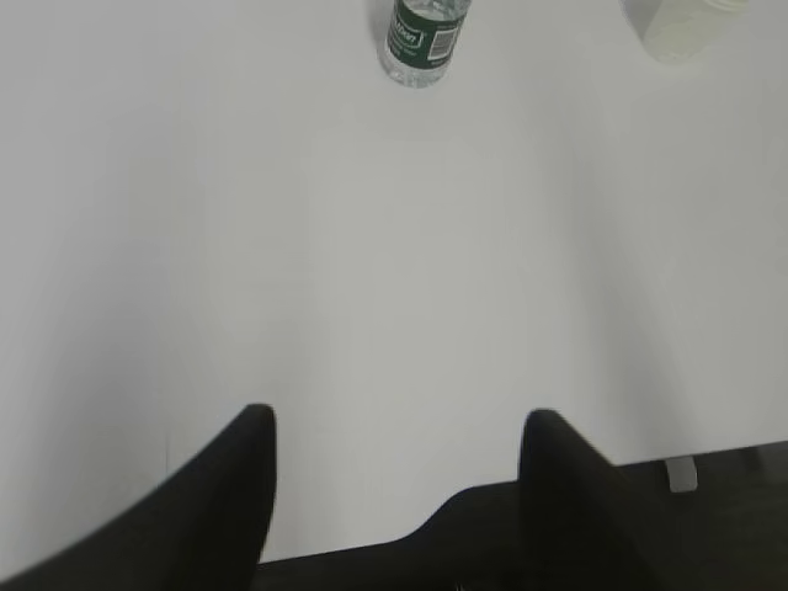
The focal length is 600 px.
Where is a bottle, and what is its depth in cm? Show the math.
Location: (422, 40)
Opposite edges: (388, 31), (455, 47)
Apparent span = √((455 - 388)² + (47 - 31)²) = 69 px
True span ≈ 5.4 cm
Depth = focal length · true span / apparent span = 600 · 5.4 / 69 = 47.0 cm
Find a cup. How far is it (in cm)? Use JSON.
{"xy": [675, 32], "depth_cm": 54.7}
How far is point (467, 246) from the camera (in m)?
0.462
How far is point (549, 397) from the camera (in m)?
0.423
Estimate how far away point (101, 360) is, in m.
0.385
